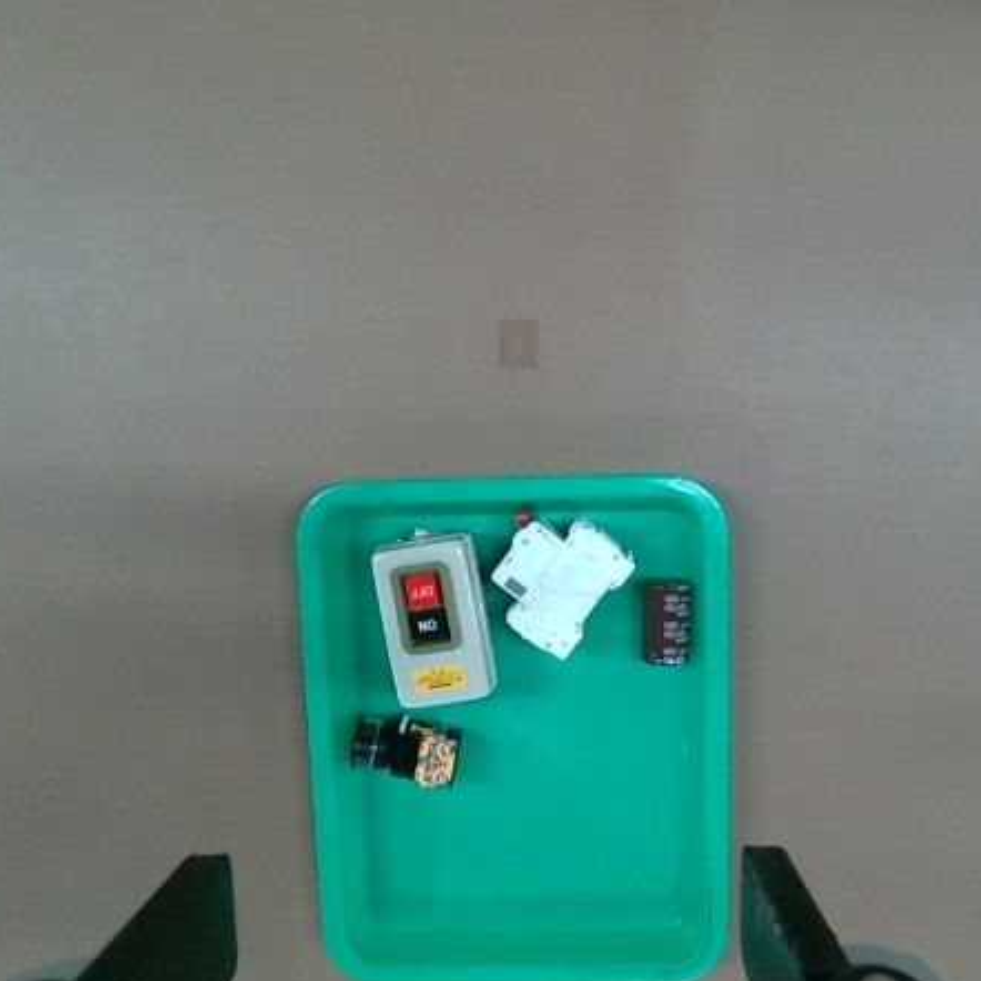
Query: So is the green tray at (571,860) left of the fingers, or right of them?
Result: right
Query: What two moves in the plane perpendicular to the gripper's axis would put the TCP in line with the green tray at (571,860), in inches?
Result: right by 1.0, then down by 7.3
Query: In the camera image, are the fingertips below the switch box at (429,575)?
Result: yes
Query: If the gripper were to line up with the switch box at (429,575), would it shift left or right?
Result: left
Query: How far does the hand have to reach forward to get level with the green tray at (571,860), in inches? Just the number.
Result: 15.5
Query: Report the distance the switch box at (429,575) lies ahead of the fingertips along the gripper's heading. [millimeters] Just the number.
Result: 339
